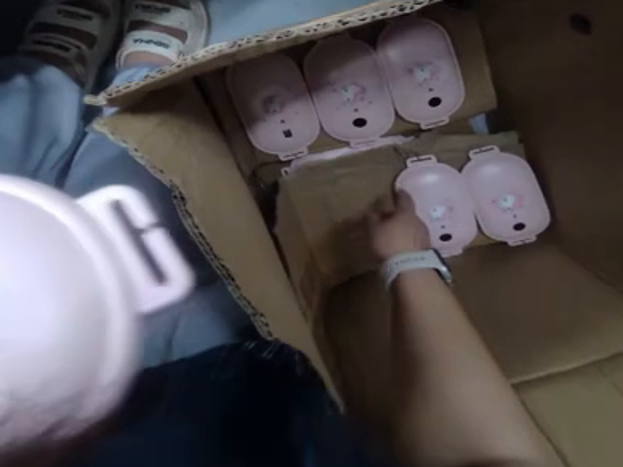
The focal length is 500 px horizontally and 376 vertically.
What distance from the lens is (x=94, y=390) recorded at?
0.399 feet

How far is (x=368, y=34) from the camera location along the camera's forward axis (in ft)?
1.82

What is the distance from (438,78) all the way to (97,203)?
55.9 cm

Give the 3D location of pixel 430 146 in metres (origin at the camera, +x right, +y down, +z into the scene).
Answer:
(0.164, -0.156, 0.678)

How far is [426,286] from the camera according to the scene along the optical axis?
1.571 feet

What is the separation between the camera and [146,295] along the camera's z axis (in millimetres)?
123

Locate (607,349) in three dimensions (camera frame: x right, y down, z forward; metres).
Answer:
(0.303, 0.150, 0.584)

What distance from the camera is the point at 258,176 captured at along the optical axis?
2.323ft

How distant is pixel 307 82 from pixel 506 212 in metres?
0.36

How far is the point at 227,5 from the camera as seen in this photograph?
603mm

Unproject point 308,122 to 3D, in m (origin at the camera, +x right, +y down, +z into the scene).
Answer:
(-0.003, -0.182, 0.609)

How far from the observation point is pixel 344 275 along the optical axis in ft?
2.45

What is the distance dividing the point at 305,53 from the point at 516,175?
359 mm

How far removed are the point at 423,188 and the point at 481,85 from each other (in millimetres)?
200

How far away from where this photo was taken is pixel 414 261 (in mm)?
490

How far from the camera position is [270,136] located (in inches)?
23.86
